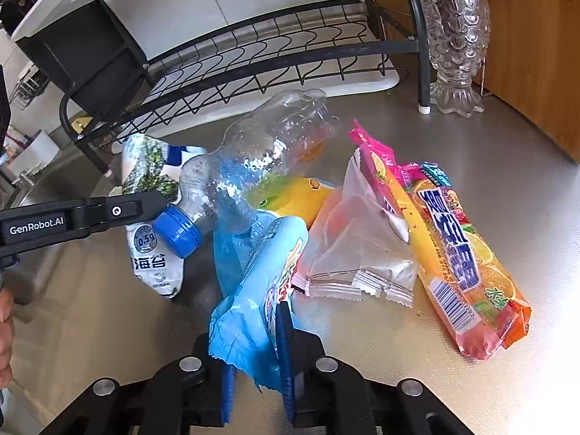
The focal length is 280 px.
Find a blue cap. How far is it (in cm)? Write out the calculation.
Location: (175, 228)
Edge pixels: (161, 213), (195, 249)
Size in pixels = sqrt((195 - 161)**2 + (249 - 213)**2) = 50 px
Real size ~ 2.8 cm
Distance from the camera = focal length * real size / size in pixels = 280 * 2.8 / 50 = 15.7 cm
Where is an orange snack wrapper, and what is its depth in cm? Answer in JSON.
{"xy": [475, 296], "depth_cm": 10.5}
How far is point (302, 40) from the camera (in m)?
0.302
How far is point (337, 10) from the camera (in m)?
0.304
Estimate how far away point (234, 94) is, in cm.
24.6
